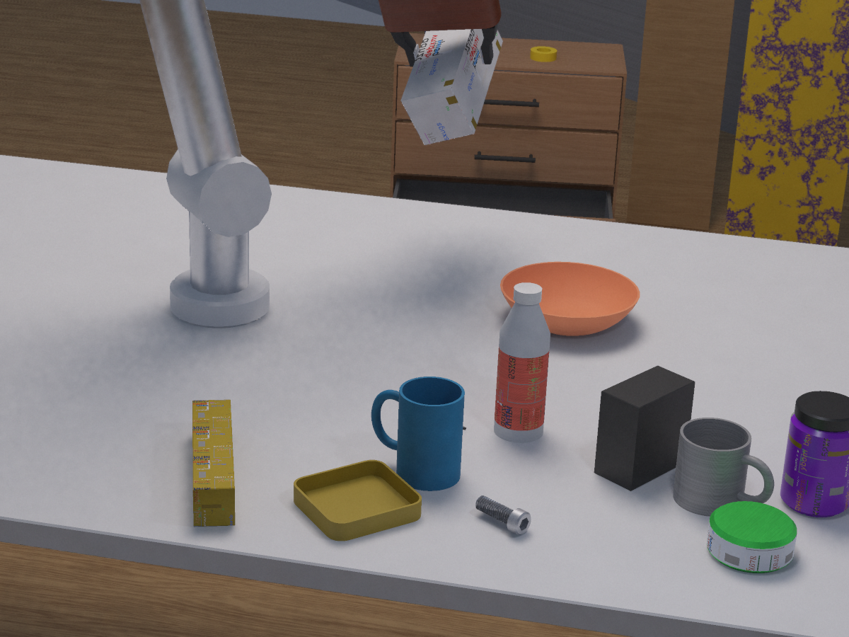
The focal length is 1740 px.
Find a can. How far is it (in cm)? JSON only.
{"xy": [751, 537], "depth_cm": 167.3}
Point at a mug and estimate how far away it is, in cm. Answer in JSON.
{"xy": [715, 466], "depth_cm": 175.0}
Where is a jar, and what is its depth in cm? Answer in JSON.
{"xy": [818, 455], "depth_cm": 174.6}
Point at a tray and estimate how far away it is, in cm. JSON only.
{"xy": [356, 500], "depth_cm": 177.2}
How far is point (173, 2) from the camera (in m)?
1.966
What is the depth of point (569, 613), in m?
1.630
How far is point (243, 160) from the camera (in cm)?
208.4
